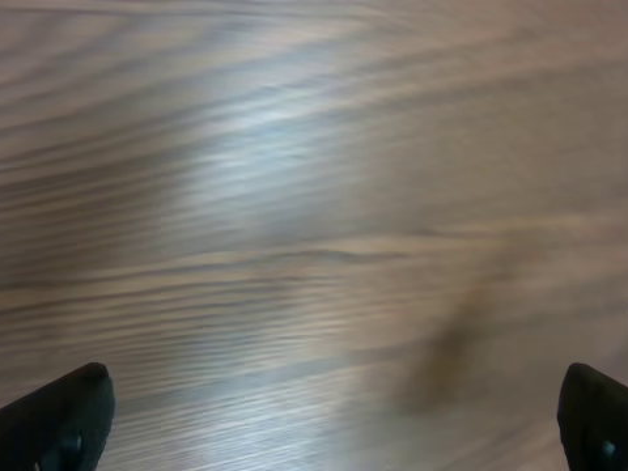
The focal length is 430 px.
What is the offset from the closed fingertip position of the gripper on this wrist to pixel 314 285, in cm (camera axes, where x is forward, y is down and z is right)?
(15.4, -0.5, -0.2)

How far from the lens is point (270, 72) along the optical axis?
224mm

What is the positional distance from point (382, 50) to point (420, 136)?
2.12 inches

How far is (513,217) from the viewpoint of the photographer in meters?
0.281

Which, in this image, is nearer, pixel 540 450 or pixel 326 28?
pixel 326 28

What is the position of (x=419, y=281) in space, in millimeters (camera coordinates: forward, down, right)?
(268, 30, 67)

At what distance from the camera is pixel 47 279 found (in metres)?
0.210

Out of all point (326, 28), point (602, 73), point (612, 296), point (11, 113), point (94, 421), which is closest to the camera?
point (94, 421)

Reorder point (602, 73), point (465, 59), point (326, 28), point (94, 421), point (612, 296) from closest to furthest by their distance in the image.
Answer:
point (94, 421) < point (326, 28) < point (465, 59) < point (602, 73) < point (612, 296)

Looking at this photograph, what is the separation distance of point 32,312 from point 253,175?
5.01 inches

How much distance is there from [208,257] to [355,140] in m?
0.104

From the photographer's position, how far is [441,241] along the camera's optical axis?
268 mm

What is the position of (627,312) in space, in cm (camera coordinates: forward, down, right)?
(32.6, 6.1, 25.0)

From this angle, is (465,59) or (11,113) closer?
(11,113)

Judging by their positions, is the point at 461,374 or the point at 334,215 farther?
the point at 461,374

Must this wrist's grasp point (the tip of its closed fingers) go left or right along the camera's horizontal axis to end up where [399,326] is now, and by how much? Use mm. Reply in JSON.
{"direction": "right", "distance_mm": 52}

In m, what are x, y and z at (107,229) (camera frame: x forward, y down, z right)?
(0.215, -0.003, -0.102)

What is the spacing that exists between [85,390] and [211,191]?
14.9cm

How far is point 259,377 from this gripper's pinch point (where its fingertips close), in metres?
0.164

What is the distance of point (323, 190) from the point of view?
242 millimetres

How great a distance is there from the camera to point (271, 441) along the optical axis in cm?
25.7

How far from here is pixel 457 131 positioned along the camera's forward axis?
26.0cm

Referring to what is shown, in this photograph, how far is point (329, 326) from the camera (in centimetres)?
25.6

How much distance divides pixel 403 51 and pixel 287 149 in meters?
0.089

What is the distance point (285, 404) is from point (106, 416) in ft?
0.573

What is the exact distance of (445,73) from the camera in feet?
0.826

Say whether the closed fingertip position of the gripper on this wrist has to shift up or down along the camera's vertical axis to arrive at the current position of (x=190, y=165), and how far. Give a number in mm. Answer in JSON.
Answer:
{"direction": "up", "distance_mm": 70}
